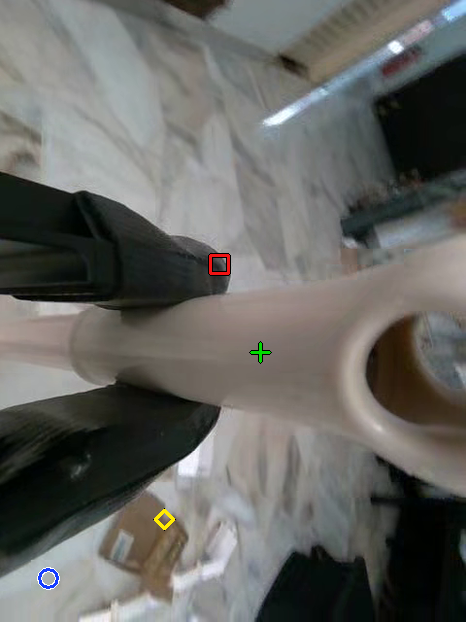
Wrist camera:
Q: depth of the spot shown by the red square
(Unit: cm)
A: 9.5 cm.
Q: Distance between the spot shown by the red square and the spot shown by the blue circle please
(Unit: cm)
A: 93.1 cm.
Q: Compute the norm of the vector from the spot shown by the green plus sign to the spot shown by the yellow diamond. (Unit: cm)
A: 105.1 cm.
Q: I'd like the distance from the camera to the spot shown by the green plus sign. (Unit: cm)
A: 6.1 cm.
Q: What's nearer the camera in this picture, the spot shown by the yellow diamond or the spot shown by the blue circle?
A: The spot shown by the blue circle.
